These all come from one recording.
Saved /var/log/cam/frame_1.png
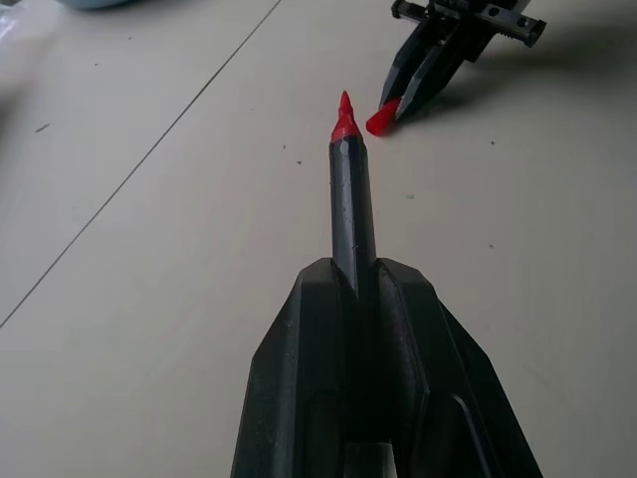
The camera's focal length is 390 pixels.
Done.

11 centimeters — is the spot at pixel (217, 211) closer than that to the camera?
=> no
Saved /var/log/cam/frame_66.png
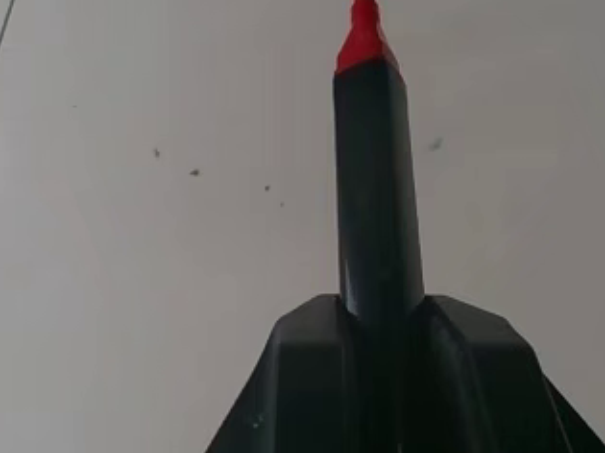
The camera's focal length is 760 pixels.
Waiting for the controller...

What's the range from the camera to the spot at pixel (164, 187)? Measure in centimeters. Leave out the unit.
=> 23.1
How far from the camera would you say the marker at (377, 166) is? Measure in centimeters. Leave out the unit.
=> 10.4
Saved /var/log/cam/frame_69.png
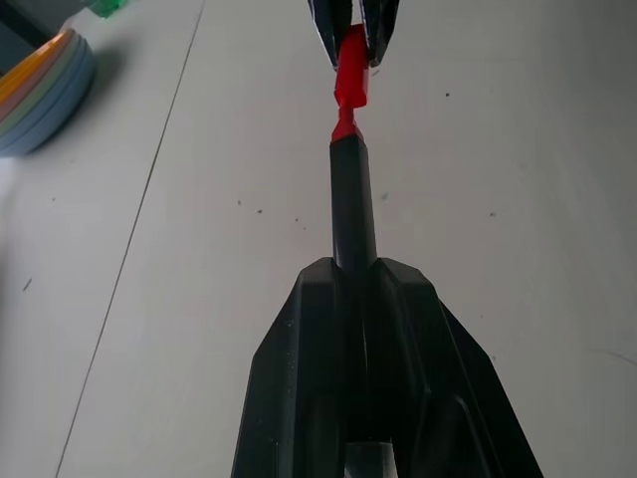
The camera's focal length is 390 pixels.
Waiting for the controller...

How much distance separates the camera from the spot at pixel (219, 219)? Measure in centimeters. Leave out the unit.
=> 23.8
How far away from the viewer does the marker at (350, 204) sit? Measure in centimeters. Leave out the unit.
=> 10.0
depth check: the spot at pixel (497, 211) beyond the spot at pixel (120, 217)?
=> no
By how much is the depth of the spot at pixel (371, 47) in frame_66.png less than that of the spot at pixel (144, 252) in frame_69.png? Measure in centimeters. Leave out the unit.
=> 14.7
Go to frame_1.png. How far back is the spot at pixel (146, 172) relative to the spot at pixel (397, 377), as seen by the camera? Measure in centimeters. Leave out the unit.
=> 20.1
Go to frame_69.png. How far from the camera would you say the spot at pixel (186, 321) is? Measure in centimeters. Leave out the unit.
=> 21.3
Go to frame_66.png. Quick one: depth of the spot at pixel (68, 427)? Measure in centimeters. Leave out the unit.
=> 20.3
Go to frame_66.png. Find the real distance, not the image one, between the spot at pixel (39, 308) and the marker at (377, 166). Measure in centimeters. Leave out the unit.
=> 16.0
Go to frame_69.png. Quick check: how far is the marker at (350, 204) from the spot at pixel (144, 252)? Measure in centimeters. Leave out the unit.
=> 20.5
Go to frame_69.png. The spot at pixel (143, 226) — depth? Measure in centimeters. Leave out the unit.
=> 27.6
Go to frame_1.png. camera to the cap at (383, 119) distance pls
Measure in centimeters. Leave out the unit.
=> 25.1
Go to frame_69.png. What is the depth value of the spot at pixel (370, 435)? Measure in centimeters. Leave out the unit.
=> 7.0
